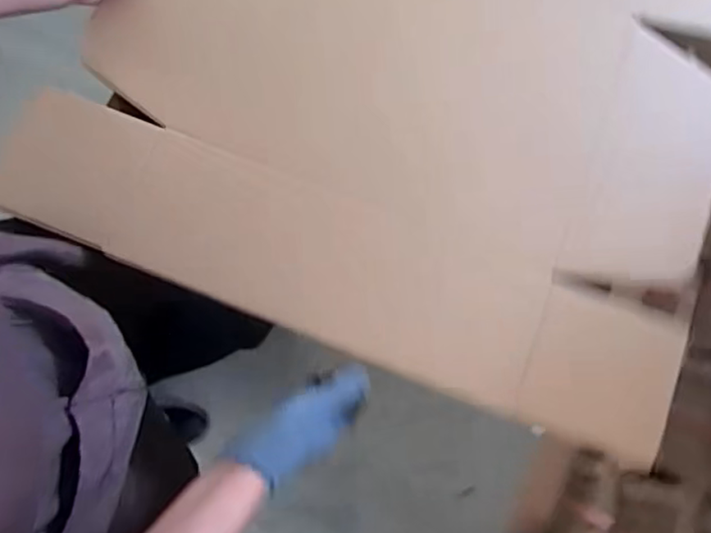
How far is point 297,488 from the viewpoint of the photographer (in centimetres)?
140.5

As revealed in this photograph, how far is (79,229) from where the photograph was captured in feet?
1.962

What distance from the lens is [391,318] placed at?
1.931ft

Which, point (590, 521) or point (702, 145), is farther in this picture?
point (590, 521)

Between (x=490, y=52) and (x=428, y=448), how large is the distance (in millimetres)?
1005

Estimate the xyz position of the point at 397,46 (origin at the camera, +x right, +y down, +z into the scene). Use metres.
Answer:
(0.046, -0.242, 0.616)

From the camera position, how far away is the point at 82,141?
60.1 cm

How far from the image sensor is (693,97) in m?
0.572

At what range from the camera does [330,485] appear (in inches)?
55.14

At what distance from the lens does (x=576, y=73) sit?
58.4 cm

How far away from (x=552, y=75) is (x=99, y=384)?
0.511 meters

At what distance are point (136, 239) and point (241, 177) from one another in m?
0.119

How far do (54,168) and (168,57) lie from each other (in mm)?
161

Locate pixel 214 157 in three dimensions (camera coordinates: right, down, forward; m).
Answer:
(-0.143, -0.115, 0.602)

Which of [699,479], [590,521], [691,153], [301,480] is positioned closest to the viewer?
[691,153]

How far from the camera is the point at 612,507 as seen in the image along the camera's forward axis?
115.2cm

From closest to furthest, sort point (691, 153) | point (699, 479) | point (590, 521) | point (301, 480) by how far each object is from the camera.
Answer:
point (691, 153)
point (699, 479)
point (590, 521)
point (301, 480)

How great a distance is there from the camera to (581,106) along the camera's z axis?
58.3 cm

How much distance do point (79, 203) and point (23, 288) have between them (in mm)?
117

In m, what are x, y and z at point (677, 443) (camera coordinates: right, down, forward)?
(0.539, 0.286, 1.017)

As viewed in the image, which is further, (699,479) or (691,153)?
(699,479)

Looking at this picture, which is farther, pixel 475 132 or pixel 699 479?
pixel 699 479

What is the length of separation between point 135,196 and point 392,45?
1.021 feet
